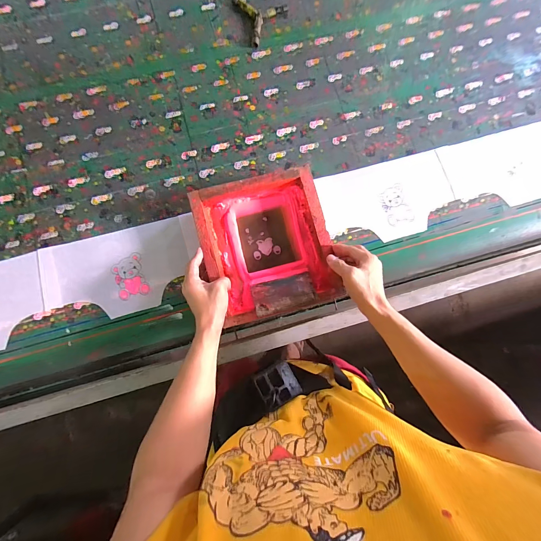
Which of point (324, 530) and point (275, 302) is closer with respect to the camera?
point (324, 530)

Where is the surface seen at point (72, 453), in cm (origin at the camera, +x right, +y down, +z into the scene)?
(-100.9, 93.0, 143.0)

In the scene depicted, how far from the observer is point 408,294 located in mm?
581

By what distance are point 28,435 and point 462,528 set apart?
1990 millimetres

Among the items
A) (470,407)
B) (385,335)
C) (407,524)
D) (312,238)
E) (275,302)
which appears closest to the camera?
(407,524)

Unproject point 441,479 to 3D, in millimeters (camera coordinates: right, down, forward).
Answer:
(138, 169, 227)

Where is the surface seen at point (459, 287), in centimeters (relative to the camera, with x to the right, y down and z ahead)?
(39.5, 3.5, 58.6)

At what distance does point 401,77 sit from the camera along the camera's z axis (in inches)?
25.36

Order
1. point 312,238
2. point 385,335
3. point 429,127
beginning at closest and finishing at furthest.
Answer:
point 385,335
point 312,238
point 429,127

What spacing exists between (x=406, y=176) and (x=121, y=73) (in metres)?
0.668

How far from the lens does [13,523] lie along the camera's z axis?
1.252 meters

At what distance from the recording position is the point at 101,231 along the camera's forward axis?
578mm

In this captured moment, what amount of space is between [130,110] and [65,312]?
44.7cm

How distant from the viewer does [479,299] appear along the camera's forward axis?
1.440 m

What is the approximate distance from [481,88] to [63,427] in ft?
6.965

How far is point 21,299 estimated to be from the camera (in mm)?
546

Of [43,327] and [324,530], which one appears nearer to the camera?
[324,530]

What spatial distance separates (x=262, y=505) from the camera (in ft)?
0.768

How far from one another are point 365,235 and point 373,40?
46.9 cm

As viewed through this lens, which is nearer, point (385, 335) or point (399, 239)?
point (385, 335)

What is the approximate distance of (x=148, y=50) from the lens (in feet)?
2.090

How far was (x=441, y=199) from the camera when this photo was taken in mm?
607

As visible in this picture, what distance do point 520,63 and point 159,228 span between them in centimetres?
90.3
